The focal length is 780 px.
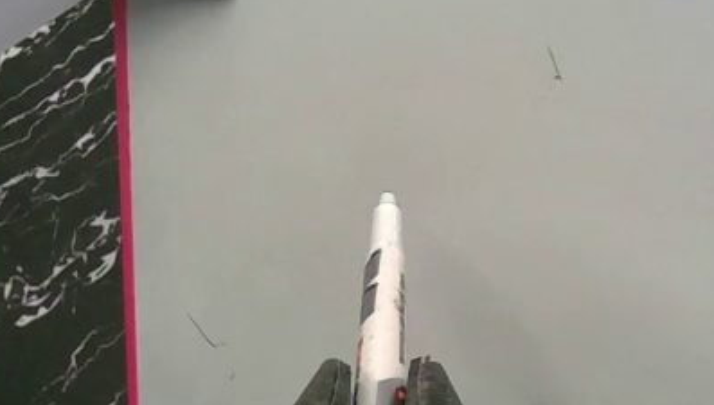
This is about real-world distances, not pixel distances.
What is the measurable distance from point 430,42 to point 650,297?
0.116 m

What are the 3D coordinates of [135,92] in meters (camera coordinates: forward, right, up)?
(0.329, -0.088, 0.043)

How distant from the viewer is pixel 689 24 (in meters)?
0.234

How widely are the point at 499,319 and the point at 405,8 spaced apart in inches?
4.50

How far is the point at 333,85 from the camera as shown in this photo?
289mm

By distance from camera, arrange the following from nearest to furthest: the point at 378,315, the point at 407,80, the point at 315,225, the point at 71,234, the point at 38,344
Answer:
the point at 378,315 → the point at 407,80 → the point at 315,225 → the point at 38,344 → the point at 71,234

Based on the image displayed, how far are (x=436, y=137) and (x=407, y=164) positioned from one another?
0.015 metres

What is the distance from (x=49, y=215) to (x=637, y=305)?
0.443 m

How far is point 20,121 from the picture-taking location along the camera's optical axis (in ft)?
2.123

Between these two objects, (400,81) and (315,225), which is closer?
(400,81)

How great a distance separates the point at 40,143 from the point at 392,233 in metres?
0.504

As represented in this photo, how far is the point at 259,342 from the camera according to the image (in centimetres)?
32.6

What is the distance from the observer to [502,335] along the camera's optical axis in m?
0.282

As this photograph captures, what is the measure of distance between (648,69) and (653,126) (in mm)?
19

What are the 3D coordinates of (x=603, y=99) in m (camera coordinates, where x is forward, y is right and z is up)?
(0.252, 0.081, 0.033)

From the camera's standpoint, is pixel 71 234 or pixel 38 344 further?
pixel 71 234

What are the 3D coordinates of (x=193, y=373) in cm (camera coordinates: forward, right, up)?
(34.6, -7.2, -7.6)

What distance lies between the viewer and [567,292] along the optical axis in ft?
0.899

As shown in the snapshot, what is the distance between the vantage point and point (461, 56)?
266 mm

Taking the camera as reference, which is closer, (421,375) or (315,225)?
(421,375)

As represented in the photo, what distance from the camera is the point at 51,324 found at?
51.2cm

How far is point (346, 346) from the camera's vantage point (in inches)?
12.11

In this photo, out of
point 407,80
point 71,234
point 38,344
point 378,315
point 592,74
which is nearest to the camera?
point 378,315
